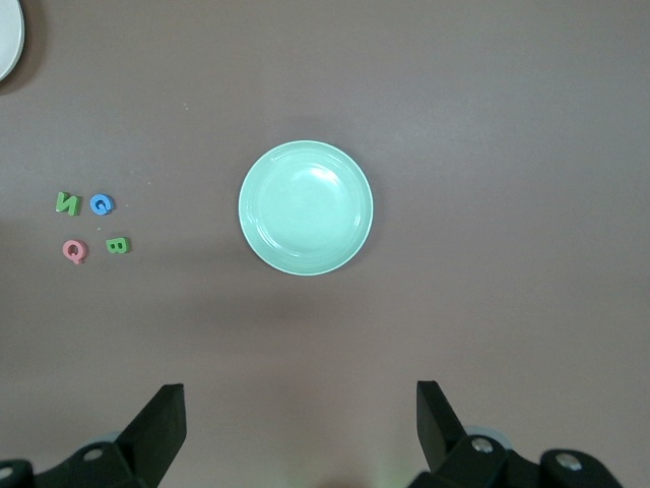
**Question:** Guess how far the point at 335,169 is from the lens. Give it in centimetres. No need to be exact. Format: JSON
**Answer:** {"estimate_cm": 58}

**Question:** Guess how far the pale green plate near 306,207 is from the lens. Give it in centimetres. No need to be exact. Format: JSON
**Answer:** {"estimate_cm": 60}

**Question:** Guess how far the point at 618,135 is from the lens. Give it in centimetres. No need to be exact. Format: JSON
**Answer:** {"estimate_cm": 57}

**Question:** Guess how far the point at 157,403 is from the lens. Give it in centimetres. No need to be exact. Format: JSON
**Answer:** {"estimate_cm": 13}

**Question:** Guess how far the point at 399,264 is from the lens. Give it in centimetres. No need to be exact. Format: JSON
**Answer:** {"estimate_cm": 61}

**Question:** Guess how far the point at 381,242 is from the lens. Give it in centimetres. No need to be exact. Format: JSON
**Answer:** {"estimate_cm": 61}

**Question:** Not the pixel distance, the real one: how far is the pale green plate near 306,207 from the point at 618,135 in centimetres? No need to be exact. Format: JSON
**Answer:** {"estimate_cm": 47}

